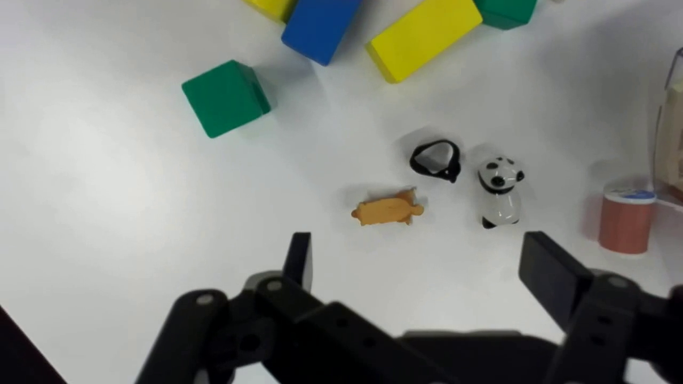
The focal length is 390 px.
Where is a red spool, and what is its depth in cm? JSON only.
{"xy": [626, 224], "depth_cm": 27.0}
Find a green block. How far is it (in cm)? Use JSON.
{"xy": [224, 99], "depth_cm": 19.3}
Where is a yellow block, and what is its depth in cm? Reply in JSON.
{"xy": [423, 38], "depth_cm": 22.1}
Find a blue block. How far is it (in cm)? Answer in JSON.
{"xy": [322, 26], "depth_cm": 21.5}
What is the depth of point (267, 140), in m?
0.260
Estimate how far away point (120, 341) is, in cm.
29.0
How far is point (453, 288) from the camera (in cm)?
30.3
